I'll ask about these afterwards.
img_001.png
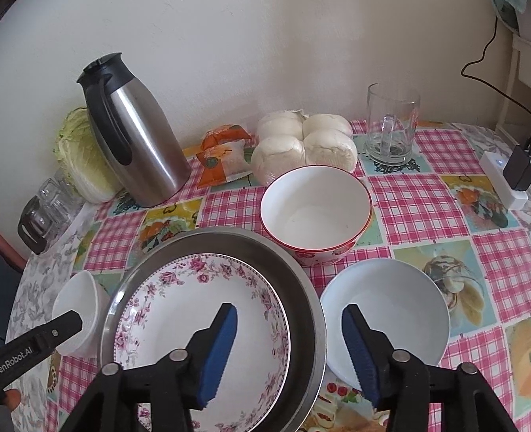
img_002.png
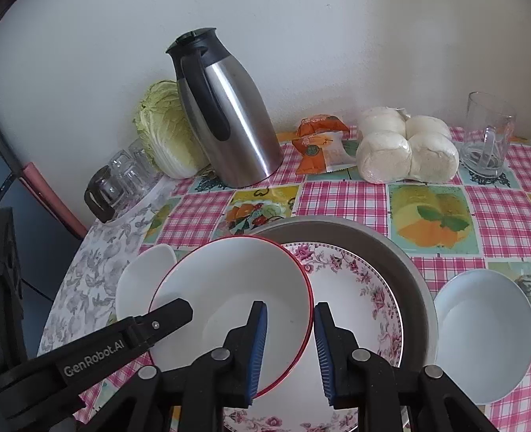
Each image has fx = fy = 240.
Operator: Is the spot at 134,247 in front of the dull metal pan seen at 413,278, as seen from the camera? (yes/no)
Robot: No.
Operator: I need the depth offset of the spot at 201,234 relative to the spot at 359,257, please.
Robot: 17.0 cm behind.
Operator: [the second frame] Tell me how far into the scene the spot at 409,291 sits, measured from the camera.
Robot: 15.6 cm, roughly.
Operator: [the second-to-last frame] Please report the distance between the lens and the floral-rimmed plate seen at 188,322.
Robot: It's 21.9 cm away.
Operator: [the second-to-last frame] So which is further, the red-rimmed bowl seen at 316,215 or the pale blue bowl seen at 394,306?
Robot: My answer is the red-rimmed bowl.
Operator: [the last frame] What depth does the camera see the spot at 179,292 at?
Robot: Close to 15.5 cm.
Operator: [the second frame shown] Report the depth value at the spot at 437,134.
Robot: The depth is 24.6 cm.
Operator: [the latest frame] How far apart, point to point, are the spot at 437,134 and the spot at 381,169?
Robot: About 9.6 cm, straight-line.
